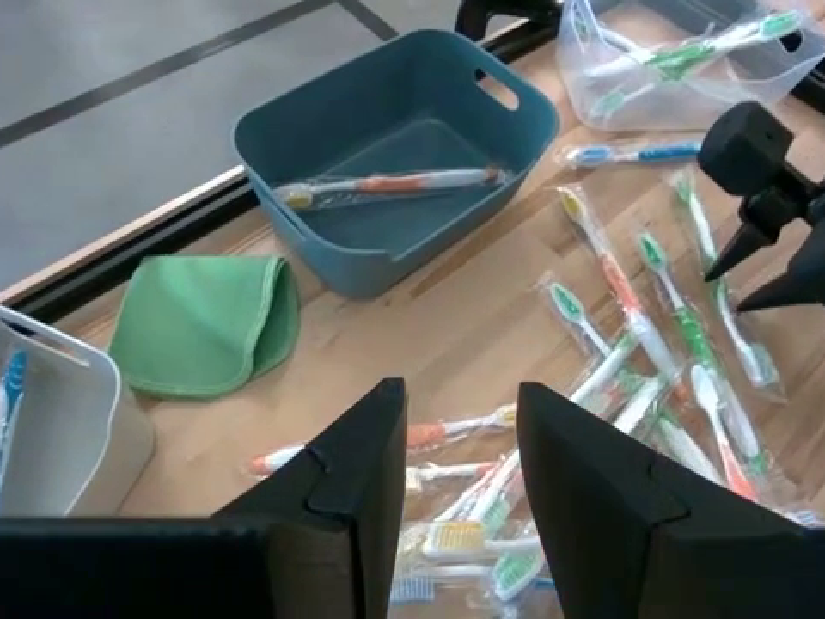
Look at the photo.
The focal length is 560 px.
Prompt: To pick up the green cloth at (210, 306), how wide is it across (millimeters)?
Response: Maybe 113 millimeters.

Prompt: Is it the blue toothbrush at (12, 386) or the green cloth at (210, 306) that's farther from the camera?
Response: I think the green cloth.

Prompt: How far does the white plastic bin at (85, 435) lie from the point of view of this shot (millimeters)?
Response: Roughly 325 millimeters.

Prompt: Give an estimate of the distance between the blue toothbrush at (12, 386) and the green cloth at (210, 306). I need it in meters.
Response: 0.115 meters

